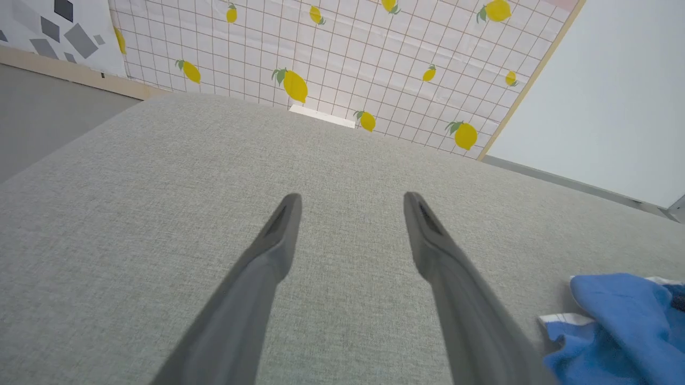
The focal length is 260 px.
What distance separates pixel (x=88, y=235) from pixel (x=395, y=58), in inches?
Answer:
30.4 in
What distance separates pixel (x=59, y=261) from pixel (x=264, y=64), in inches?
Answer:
30.0 in
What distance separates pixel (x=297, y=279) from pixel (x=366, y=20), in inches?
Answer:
28.8 in
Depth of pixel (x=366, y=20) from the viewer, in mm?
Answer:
693 mm
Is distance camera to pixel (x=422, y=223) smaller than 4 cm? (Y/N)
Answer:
N
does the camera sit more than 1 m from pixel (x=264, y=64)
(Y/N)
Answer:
N
